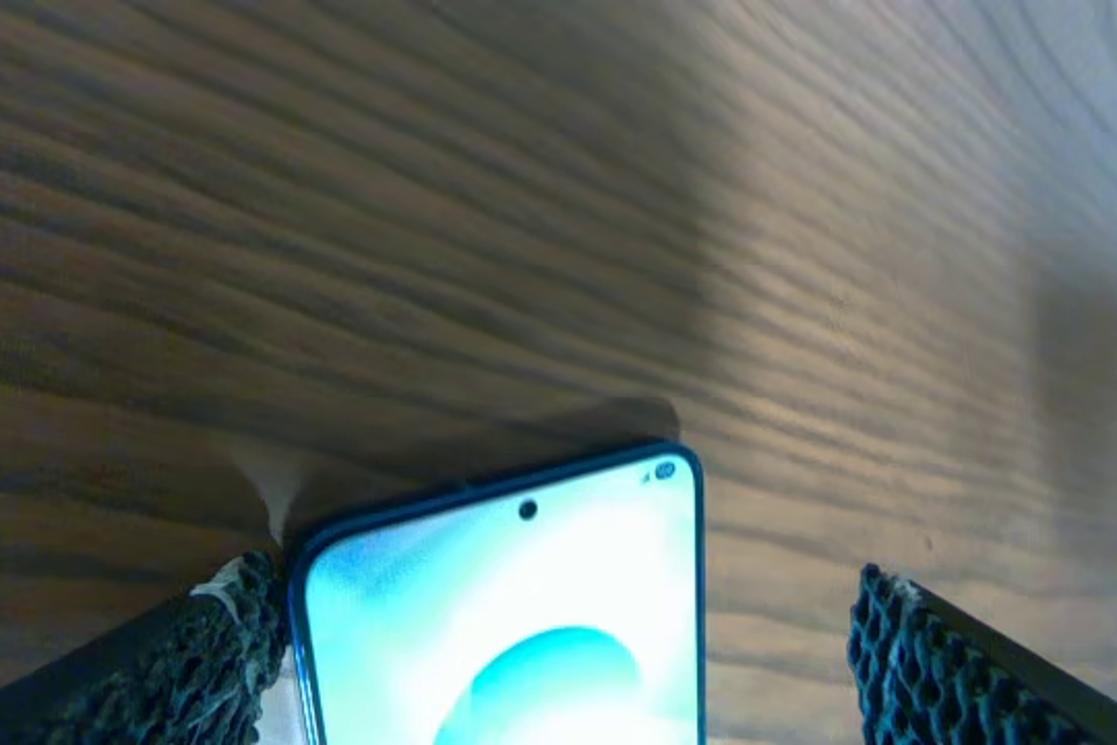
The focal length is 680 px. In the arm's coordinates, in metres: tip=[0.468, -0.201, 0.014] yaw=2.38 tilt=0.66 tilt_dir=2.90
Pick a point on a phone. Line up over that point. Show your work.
Phone: pixel (497, 601)
Going straight down, the gripper lands at: (493, 558)
Gap right in the image ≈ 0.001 m
Gap up in the image ≈ -0.008 m
Image right, in the arm's axes = (cos(yaw), sin(yaw)) = (cos(2.38), sin(2.38)) = (-0.724, 0.690)
Image up, in the arm's axes = (-sin(yaw), cos(yaw)) = (-0.690, -0.724)
Move = gap right × image right + gap up × image up = 0.001 × (-0.724, 0.690) + (-0.008) × (-0.690, -0.724) = (0.005, 0.006) m
Target = tip + move = (0.468, -0.201) + (0.005, 0.006) = (0.473, -0.195) m
Distance to move = √(0.005² + 0.006²) = 0.008 m
Lined up before the move (within 0.02 m)? 0.008 < 0.02, so yes
